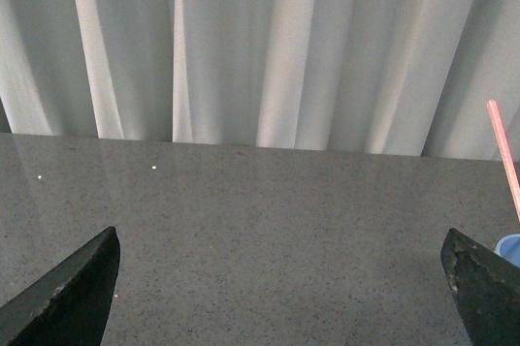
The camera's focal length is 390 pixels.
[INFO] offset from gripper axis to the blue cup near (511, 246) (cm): 24.2 to the right; 17.6 down
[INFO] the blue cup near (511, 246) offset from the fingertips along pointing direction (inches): 7.4
